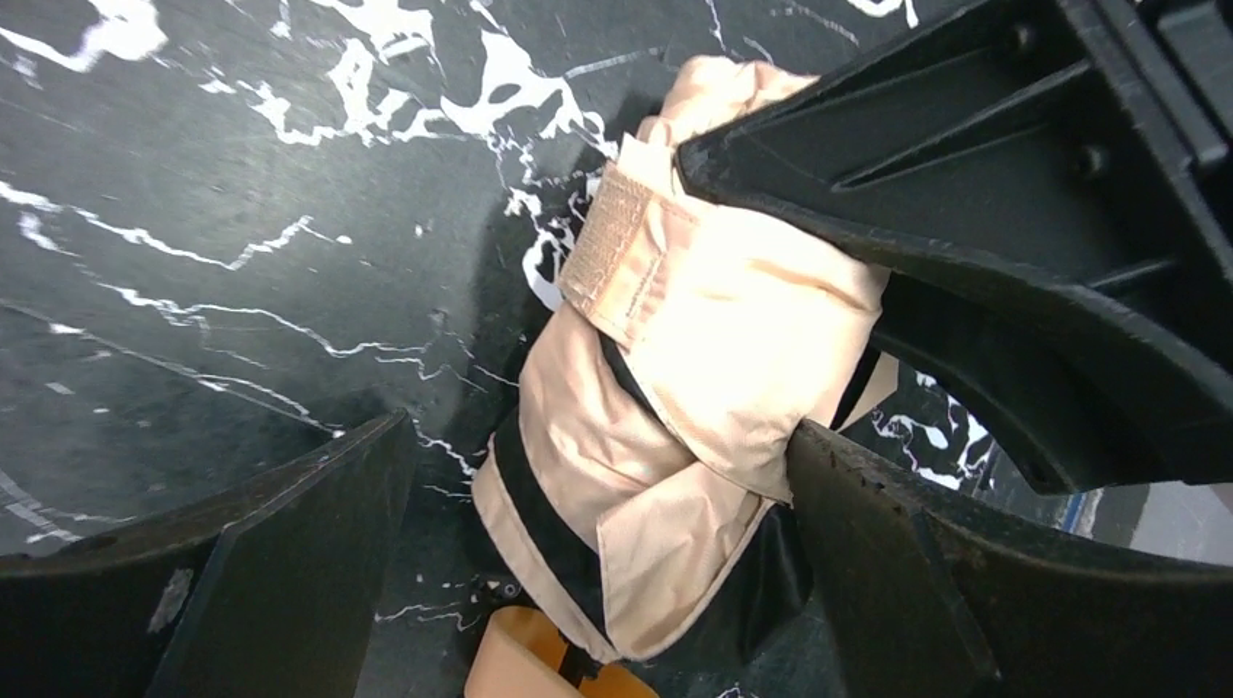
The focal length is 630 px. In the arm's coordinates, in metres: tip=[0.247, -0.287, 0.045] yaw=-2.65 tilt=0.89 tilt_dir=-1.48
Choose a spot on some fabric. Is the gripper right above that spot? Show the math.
Fabric: at (700, 348)
Where the gripper would land: (595, 429)
Gap right in the picture: about 0.011 m
Gap up in the picture: about 0.021 m
Picture right, in the arm's axes = (cos(yaw), sin(yaw)) = (cos(-2.65), sin(-2.65)) = (-0.882, -0.472)
Picture up, in the arm's axes = (-sin(yaw), cos(yaw)) = (0.472, -0.882)
Move = gap right * picture right + gap up * picture up = 0.011 * (-0.882, -0.472) + 0.021 * (0.472, -0.882) = (0.000, -0.024) m
Target = tip + move = (0.247, -0.287) + (0.000, -0.024) = (0.247, -0.311) m
Distance to move = sqrt(0.000^2 + (-0.024)^2) = 0.024 m
Lined up (within 0.02 m)? 0.024 >= 0.02, so no
